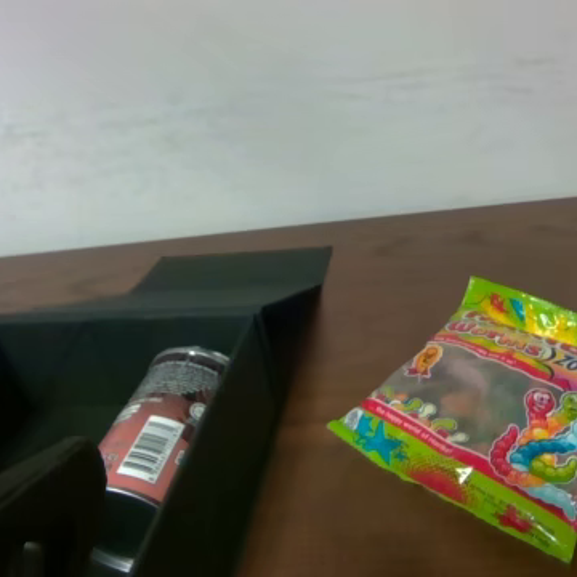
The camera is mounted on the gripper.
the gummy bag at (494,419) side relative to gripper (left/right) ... right
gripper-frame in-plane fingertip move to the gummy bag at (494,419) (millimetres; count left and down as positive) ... [-82, 116]
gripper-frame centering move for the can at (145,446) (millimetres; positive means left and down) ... [102, 112]
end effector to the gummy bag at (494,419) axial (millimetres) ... 161
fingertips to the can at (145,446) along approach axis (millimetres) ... 132
